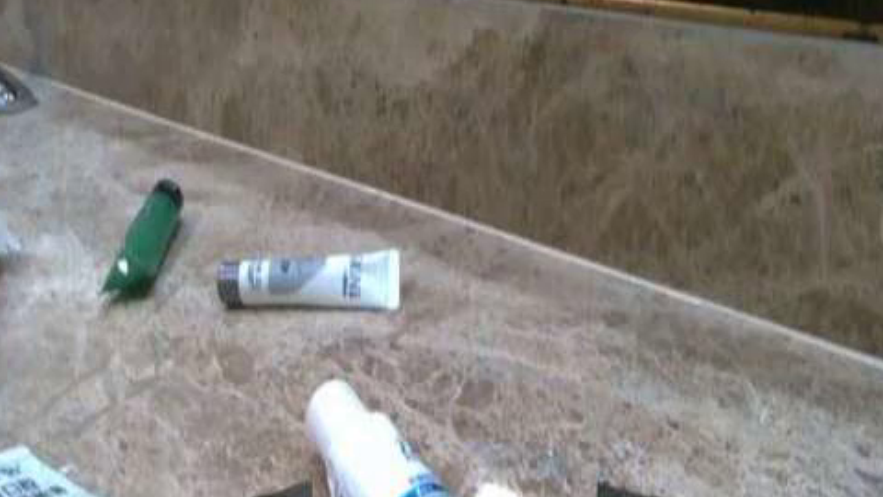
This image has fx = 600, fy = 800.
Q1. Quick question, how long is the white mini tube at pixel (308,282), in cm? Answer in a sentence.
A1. At its longest, the white mini tube at pixel (308,282) measures roughly 11.5 cm.

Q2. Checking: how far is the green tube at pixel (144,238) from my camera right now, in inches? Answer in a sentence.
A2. The green tube at pixel (144,238) has a depth from the camera of 16.4 in.

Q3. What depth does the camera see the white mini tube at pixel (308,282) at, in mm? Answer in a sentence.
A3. The white mini tube at pixel (308,282) appears at a camera distance of 378 mm.

